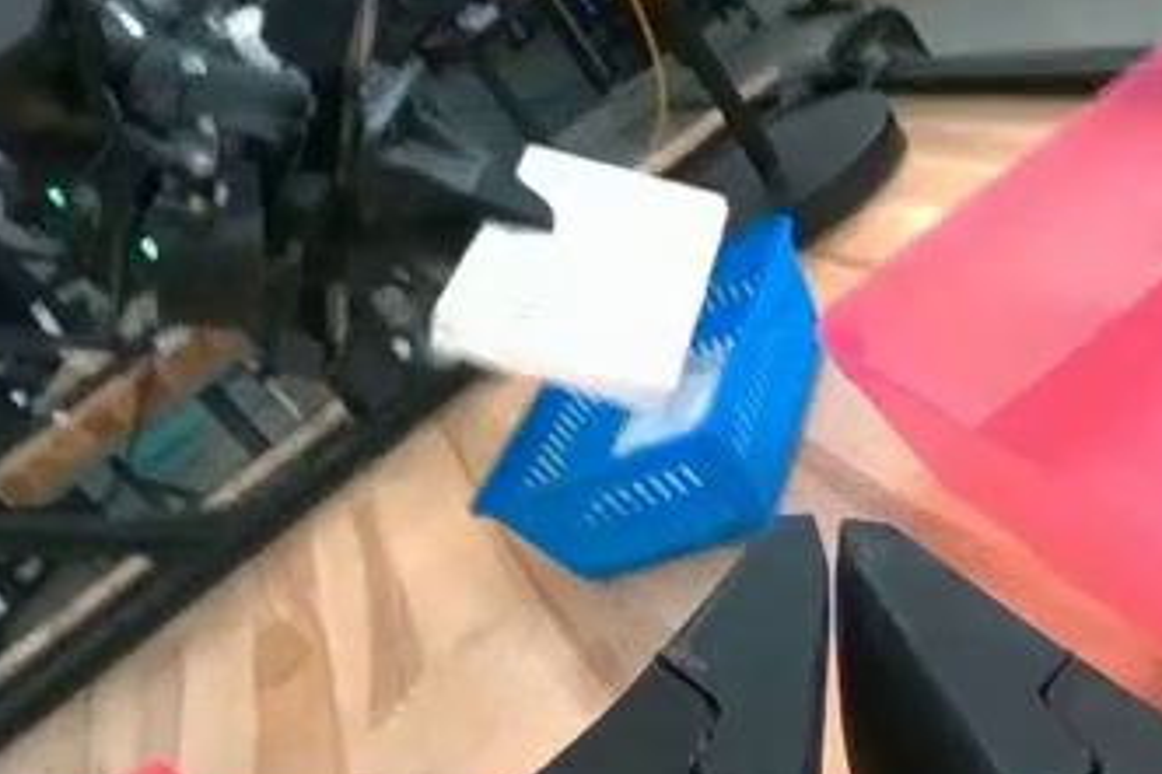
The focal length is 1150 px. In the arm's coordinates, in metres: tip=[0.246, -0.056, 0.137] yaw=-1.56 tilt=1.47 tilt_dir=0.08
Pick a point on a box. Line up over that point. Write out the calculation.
Box: pixel (589, 285)
Going straight down, the gripper lands: below the image
Gap right in the image ~ -0.109 m
Gap up in the image ~ 0.300 m
Image right, in the arm's axes = (cos(yaw), sin(yaw)) = (cos(-1.56), sin(-1.56)) = (0.011, -1.000)
Image up, in the arm's axes = (-sin(yaw), cos(yaw)) = (1.000, 0.011)
Move = gap right * image right + gap up * image up = -0.109 * (0.011, -1.000) + 0.300 * (1.000, 0.011) = (0.299, 0.112) m
Target = tip + move = (0.246, -0.056) + (0.299, 0.112) = (0.545, 0.056) m
Distance to move = sqrt(0.299**2 + 0.112**2) = 0.319 m
Already lined up (within 0.02 m)? 0.319 >= 0.02, so no
